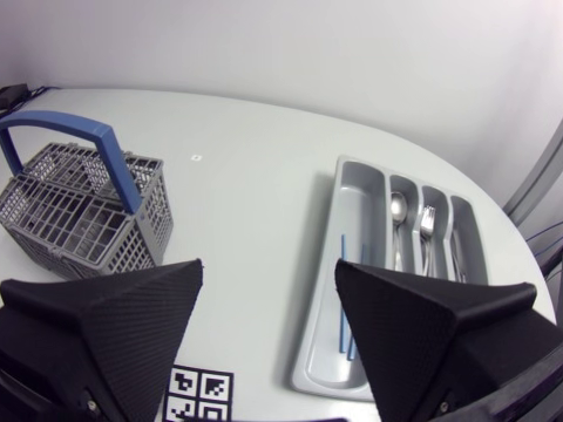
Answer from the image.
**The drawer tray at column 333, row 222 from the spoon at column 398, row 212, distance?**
about 15.0 centimetres

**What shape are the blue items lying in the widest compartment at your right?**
Long, thin and straight

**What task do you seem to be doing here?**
I seem to be sorting cutlery between a dishwasher basket and a divided tray.

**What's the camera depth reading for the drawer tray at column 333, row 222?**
about 34.5 centimetres

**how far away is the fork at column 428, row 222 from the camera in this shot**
about 42.4 centimetres

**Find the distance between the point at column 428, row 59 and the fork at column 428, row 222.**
about 40.3 centimetres

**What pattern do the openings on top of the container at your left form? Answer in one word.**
Grid

